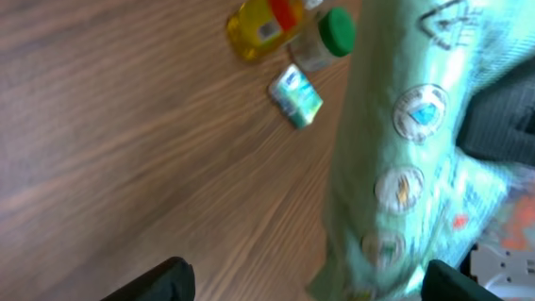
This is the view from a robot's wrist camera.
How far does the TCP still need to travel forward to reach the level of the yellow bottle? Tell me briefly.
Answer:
The yellow bottle is 309 millimetres ahead.
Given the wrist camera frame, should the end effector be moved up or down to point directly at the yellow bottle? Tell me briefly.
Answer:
Should be up.
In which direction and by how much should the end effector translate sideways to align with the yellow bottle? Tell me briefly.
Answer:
Roughly 42 millimetres left.
